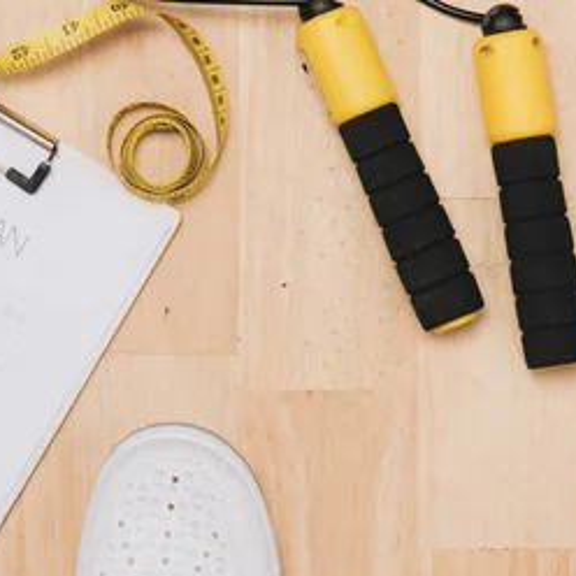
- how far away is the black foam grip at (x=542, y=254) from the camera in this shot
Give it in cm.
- ~98.2cm.
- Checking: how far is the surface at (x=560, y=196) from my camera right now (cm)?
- ~98.3cm.
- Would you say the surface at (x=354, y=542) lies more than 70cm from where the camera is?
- Yes.
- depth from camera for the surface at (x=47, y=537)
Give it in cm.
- ~102.2cm.
